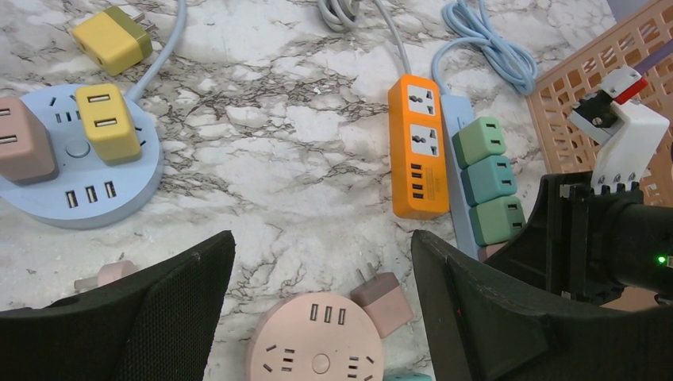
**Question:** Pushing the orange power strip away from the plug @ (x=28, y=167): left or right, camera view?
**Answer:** Right

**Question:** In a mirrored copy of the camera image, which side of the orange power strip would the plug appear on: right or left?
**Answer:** Right

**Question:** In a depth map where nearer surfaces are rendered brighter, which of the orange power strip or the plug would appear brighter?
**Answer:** The plug

